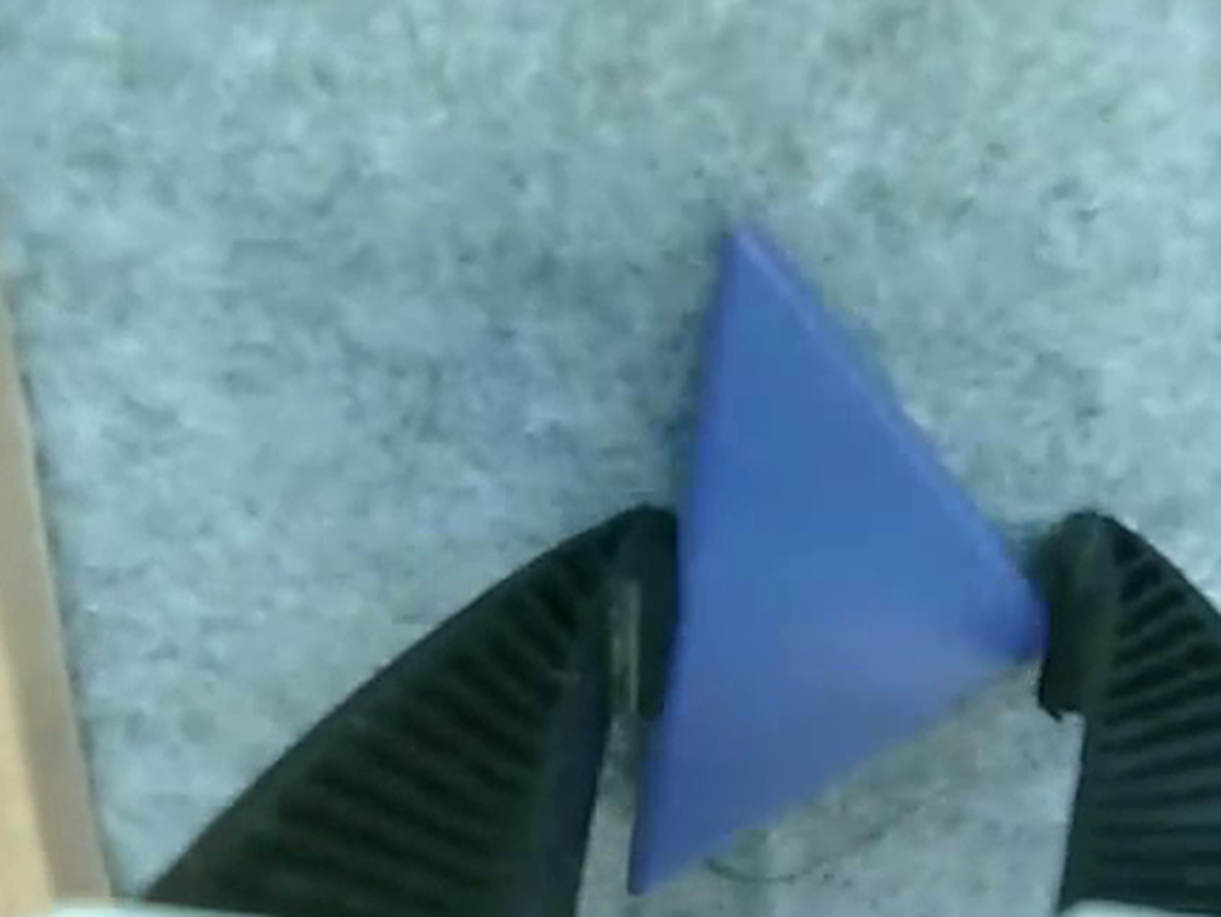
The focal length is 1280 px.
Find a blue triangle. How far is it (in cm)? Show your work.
Location: (850, 591)
Opposite edges: (680, 558), (1041, 614)
Size in pixels = √((1041 − 680)² + (614 − 558)²) = 365 px
Real size ≈ 3.1 cm
Distance from the camera = focal length × real size ÷ size in pixels = 1280 × 3.1 ÷ 365 = 10.9 cm
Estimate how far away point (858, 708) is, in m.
0.109
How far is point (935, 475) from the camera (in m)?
0.105
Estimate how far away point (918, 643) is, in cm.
10.7
